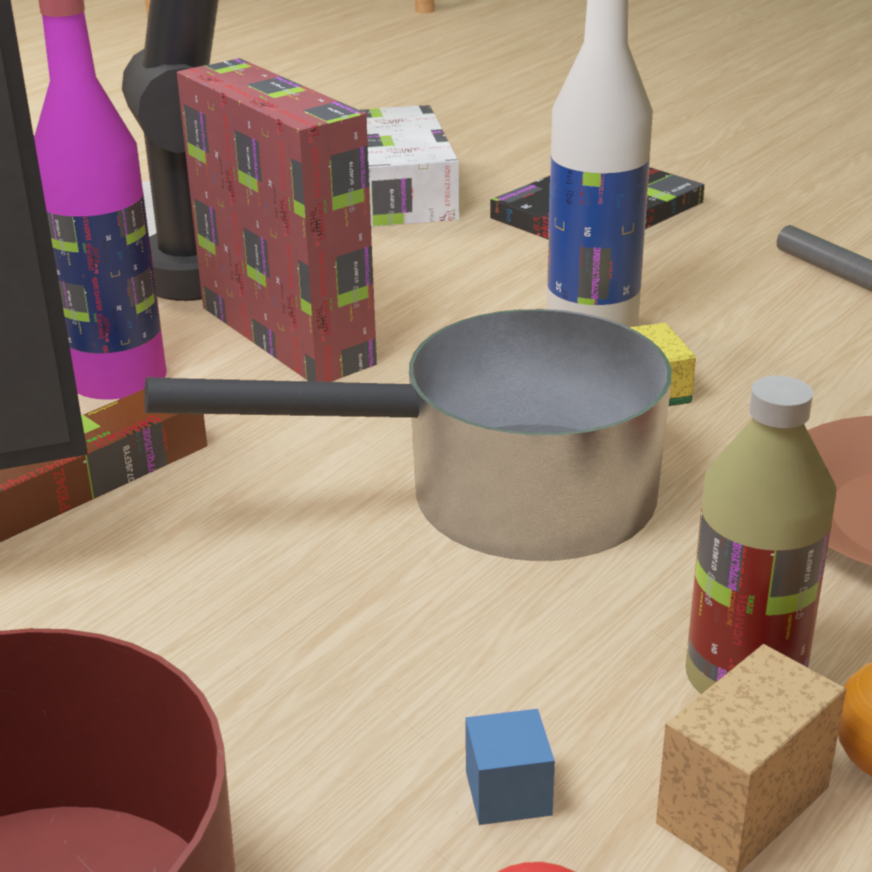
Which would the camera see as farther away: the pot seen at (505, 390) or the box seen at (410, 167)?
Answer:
the box
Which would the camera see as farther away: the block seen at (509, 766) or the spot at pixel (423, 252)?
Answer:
the spot at pixel (423, 252)
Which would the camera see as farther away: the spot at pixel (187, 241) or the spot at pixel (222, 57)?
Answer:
the spot at pixel (222, 57)
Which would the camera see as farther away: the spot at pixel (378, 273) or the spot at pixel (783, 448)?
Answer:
the spot at pixel (378, 273)
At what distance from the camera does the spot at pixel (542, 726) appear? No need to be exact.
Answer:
707 millimeters
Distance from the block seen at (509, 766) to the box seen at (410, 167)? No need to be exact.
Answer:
766 millimeters
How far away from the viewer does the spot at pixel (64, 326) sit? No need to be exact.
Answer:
790 millimeters
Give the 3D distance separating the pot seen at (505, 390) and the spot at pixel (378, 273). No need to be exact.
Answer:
295 millimeters
